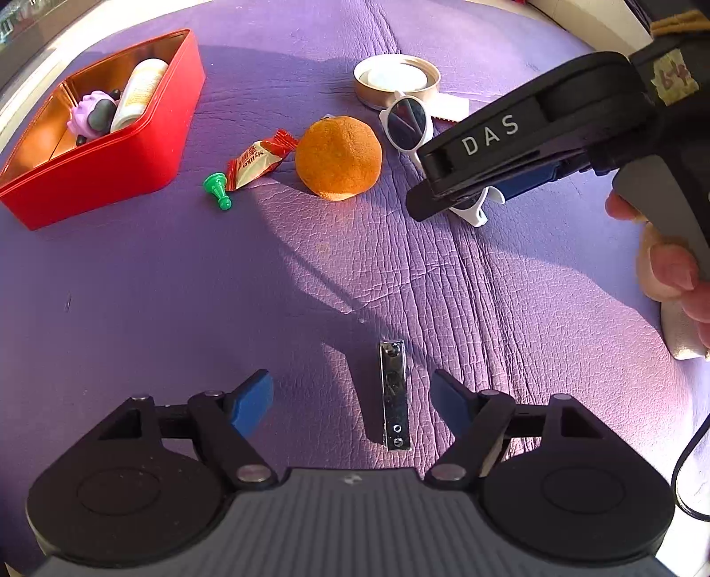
What is the distance between the camera and point x=487, y=221 in cm? A rough figure will do.
21
Where in the image can you see a silver nail clipper?
x=393, y=395
For this image, determine the depth of the sunglasses. In cm, please. A rough figure will do.
22
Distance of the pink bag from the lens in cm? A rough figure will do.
No pink bag in this image
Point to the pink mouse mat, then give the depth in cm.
Not in the image
Where in the image do you see the candy wrapper, and how far from the camera (in cm)?
x=255, y=160, 20 cm
